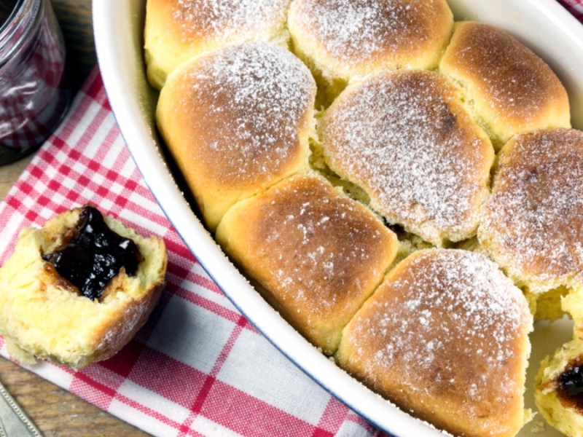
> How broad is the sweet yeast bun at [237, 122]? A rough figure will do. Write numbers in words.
three inches
